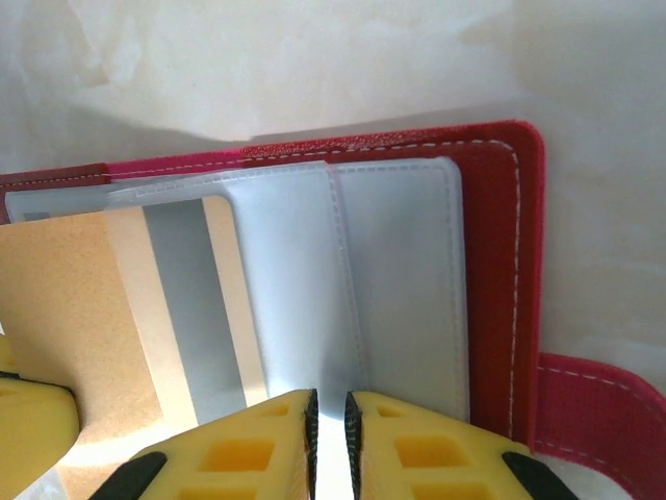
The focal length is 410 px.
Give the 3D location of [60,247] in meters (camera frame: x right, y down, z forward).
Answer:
(-0.064, -0.002, 0.096)

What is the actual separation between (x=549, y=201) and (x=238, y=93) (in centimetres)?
6.5

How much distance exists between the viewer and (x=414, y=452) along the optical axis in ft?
0.23

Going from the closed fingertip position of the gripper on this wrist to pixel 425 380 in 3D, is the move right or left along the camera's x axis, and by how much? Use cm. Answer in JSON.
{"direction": "right", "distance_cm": 1.8}

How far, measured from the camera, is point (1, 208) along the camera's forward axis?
12.7 centimetres

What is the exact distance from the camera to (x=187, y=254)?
0.09 m

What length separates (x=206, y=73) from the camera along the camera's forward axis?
89 mm

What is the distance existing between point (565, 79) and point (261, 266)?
0.07 metres

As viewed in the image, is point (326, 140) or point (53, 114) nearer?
point (326, 140)

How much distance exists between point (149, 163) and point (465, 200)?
7.7 cm

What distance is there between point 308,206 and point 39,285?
72 mm

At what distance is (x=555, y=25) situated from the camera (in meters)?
0.06

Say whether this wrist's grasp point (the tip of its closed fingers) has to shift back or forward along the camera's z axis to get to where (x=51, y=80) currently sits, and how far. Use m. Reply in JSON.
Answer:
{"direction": "forward", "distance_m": 0.020}

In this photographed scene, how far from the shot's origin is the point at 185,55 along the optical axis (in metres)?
0.09

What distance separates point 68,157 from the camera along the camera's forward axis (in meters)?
0.12

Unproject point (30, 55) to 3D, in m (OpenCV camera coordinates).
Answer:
(-0.085, -0.056, 0.114)

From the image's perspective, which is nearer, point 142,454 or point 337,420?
point 142,454

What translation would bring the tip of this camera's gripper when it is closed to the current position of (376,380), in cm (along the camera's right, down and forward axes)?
(0.8, -0.9, -0.6)

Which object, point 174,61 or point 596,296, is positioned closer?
point 596,296

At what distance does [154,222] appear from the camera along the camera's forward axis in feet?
0.30

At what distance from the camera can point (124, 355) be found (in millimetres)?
101

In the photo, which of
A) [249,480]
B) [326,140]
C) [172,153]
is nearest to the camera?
[249,480]

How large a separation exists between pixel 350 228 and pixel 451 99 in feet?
0.09

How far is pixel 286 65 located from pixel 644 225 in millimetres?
68

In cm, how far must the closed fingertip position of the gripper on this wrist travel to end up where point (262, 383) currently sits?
2.0

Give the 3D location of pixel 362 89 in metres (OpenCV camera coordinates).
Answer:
(0.005, -0.030, 0.075)

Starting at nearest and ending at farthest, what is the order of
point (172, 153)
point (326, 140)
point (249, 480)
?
point (249, 480) < point (326, 140) < point (172, 153)
